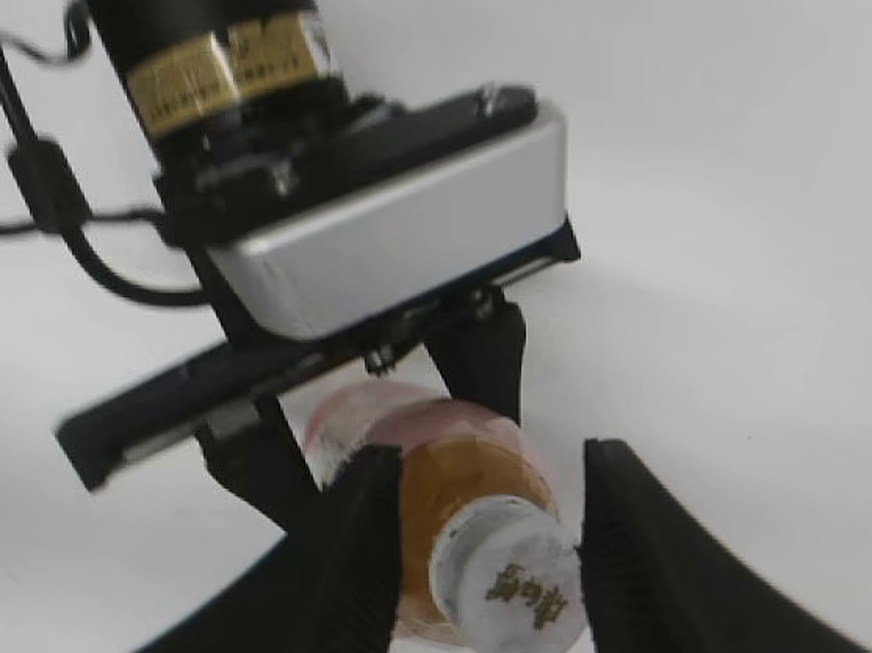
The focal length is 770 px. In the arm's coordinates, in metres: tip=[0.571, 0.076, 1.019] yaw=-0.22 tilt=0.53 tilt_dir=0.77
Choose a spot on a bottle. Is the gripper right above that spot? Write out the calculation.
Bottle: pixel (492, 567)
Spot straight below the gripper: (390, 439)
Offset right in the image ≈ 0.006 m
Offset up in the image ≈ -0.016 m
Image right, in the arm's axes = (cos(yaw), sin(yaw)) = (cos(-0.22), sin(-0.22)) = (0.976, -0.218)
Image up, in the arm's axes = (-sin(yaw), cos(yaw)) = (0.218, 0.976)
Move = offset right × image right + offset up × image up = 0.006 × (0.976, -0.218) + (-0.016) × (0.218, 0.976) = (0.002, -0.017) m
New position = tip + move = (0.571, 0.076) + (0.002, -0.017) = (0.573, 0.059) m
Length of the move = √(0.002² + (-0.017)²) = 0.017 m
Lined up (within 0.02 m)? 0.017 < 0.02, so yes
